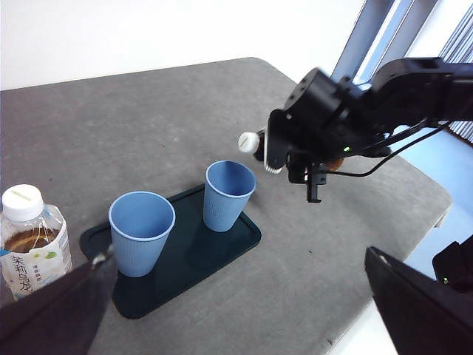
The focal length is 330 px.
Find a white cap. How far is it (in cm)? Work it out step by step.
Position in the image: (22, 201)
Opposite edges: (22, 184), (22, 221)
Size in the image = 221 − 184 = 37 px
Physical size ≈ 3.3 cm
Depth = focal length × physical size ÷ size in the image = 330 × 3.3 ÷ 37 = 29.4 cm
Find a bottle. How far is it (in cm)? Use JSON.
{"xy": [35, 253], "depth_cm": 30.7}
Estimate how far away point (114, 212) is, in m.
0.440
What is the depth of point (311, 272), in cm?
59.5
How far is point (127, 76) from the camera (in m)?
0.889
